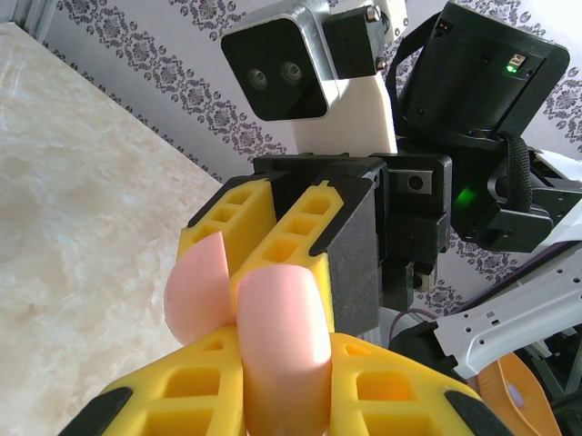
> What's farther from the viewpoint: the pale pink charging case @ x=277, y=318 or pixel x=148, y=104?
pixel x=148, y=104
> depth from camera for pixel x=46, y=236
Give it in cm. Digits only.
35.9
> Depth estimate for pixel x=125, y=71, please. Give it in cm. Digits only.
64.5
